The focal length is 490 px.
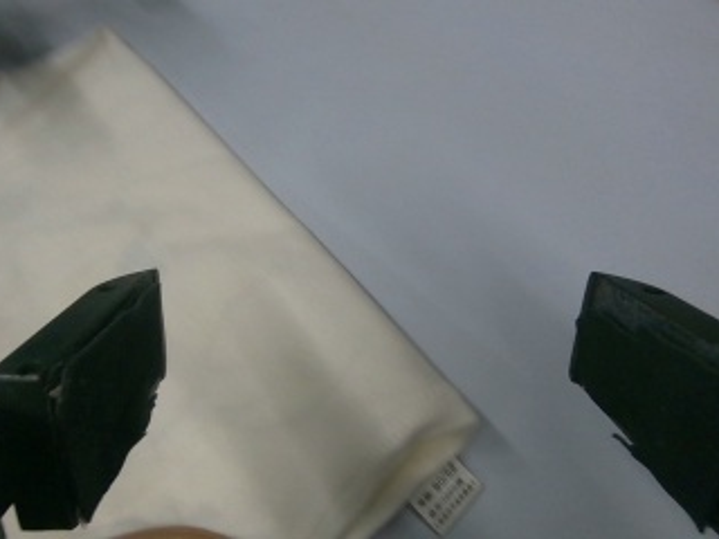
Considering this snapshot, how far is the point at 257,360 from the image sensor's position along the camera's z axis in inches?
6.53

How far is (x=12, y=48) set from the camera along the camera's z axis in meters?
0.274

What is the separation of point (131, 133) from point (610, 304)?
0.722 ft

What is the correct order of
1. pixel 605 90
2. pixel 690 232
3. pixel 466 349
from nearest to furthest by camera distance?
pixel 466 349 → pixel 690 232 → pixel 605 90

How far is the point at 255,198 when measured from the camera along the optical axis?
20.3 cm

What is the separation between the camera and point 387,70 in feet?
0.797

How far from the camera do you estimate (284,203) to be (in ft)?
0.661

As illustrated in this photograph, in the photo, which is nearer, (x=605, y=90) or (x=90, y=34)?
(x=605, y=90)

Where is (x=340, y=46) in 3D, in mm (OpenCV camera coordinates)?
(-11, -117, 255)

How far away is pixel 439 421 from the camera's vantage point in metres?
0.154

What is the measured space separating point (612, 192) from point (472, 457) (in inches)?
4.67

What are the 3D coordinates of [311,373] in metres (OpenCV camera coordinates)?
(-0.017, 0.035, 0.163)

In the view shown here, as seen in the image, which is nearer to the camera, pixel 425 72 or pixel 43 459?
pixel 43 459

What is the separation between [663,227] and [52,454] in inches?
8.01

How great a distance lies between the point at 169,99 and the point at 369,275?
145 millimetres

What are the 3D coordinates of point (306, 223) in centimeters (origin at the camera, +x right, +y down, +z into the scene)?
(-2.2, -1.9, 19.6)

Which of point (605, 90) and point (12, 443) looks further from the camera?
point (605, 90)

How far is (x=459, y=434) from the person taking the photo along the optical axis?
0.152 meters

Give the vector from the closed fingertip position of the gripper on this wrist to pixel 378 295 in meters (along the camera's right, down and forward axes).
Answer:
(0.007, 0.003, 0.065)

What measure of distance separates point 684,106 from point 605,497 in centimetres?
17.1

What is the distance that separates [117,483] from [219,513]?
0.034m

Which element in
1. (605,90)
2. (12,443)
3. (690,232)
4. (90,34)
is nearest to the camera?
(12,443)

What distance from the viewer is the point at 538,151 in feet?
0.691

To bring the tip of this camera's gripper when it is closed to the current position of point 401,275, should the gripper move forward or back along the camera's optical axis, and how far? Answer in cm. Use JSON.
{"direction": "forward", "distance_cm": 6.9}

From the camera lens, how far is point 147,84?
0.810ft

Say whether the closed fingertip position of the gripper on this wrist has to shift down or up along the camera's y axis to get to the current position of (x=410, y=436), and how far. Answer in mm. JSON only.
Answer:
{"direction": "down", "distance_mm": 45}

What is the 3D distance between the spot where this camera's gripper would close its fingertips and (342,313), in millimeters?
63
